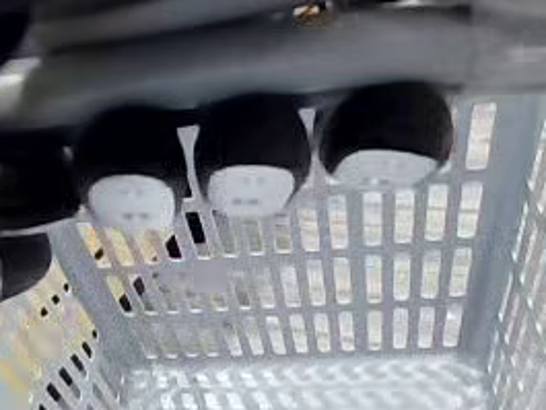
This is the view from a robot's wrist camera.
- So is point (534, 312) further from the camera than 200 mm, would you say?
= Yes
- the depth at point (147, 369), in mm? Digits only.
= 400
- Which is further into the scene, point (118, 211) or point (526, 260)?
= point (526, 260)
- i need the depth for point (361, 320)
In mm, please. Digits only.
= 368
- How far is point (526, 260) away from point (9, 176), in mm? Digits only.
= 252
